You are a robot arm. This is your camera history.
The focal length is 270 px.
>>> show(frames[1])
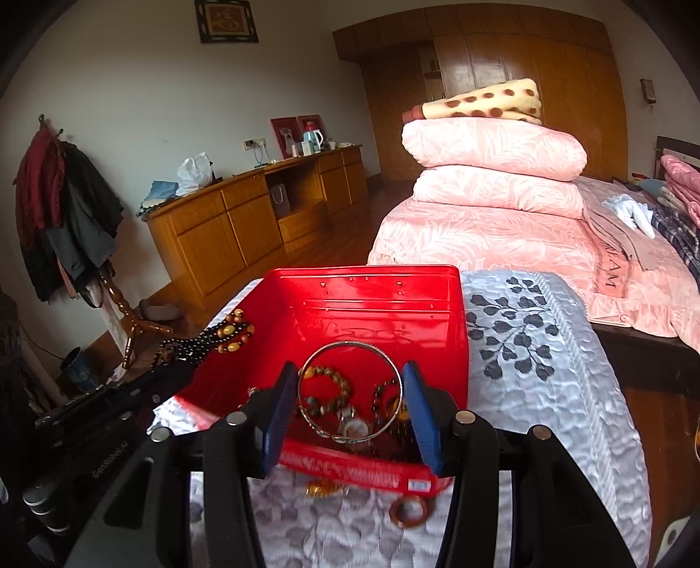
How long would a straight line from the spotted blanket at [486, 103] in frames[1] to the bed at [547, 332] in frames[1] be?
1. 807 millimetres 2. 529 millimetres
1
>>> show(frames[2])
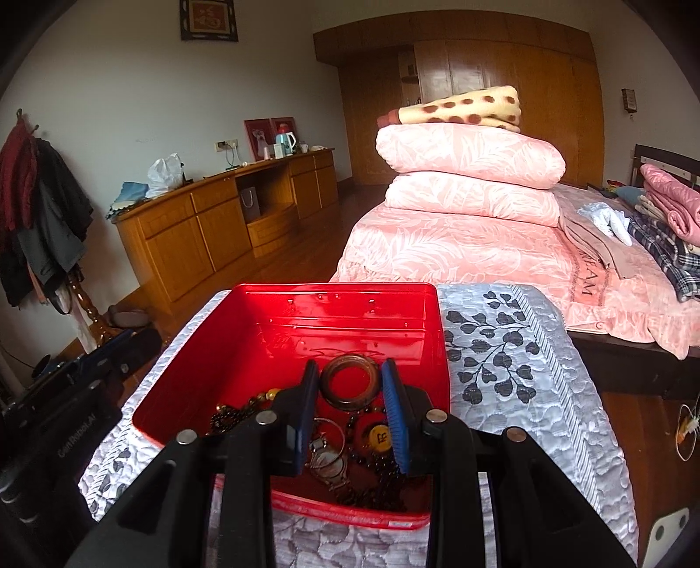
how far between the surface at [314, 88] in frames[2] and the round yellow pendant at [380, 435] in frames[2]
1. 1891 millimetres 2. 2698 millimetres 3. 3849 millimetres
3
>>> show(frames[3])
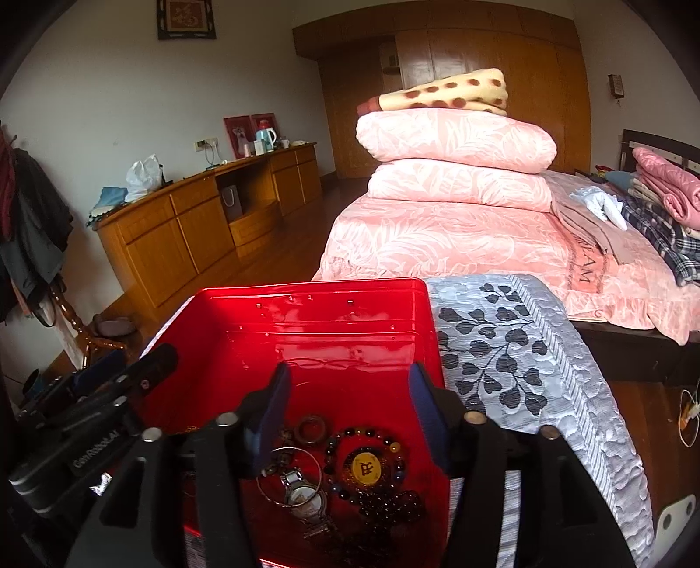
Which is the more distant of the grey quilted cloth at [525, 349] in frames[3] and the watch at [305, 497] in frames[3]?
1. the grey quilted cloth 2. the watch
1
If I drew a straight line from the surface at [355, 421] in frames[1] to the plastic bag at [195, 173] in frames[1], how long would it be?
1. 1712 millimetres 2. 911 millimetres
1
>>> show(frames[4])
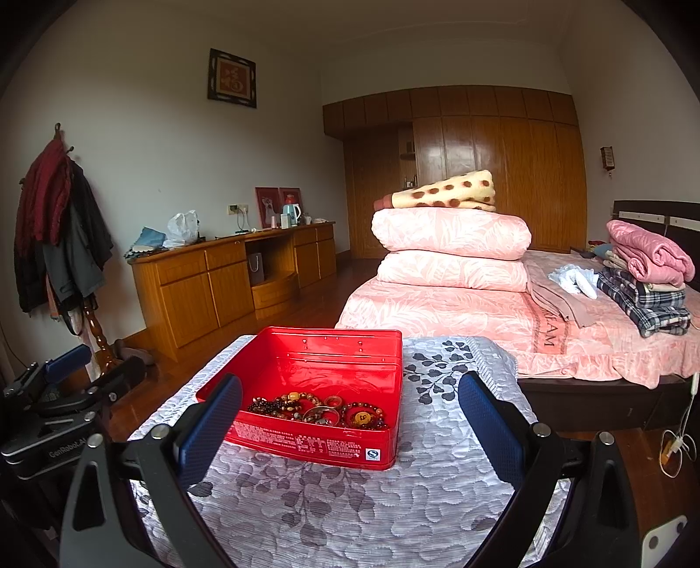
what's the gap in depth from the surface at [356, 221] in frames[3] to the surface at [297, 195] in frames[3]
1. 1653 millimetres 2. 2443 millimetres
1
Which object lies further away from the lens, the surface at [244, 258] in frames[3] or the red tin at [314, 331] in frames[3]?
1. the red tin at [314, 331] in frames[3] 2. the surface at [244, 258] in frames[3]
2
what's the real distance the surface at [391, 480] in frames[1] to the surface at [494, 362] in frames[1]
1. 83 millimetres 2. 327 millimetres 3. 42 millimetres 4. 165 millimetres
4
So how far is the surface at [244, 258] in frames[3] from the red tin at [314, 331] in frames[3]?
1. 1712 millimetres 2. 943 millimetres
1
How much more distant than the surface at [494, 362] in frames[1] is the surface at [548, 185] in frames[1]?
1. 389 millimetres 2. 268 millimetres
1
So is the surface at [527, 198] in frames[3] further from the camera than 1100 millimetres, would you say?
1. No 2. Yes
1
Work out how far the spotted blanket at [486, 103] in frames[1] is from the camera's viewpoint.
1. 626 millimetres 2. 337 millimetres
1
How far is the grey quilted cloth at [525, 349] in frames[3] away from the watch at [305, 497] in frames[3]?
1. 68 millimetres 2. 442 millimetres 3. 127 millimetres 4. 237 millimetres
4
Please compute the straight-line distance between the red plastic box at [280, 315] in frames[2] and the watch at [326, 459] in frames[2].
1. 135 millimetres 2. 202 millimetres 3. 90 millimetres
2
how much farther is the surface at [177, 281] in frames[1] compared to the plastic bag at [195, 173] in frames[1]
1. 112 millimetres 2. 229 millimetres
2
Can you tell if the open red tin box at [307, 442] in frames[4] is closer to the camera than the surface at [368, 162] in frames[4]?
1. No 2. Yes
2
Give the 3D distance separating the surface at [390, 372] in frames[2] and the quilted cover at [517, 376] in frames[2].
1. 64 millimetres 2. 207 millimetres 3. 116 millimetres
2
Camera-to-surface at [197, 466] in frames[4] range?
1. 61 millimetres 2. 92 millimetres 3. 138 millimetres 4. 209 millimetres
1
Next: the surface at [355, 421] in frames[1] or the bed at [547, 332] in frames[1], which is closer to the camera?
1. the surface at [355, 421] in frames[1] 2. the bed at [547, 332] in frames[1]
1
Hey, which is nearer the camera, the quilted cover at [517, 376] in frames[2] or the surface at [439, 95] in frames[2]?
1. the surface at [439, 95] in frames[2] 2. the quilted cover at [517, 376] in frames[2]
2
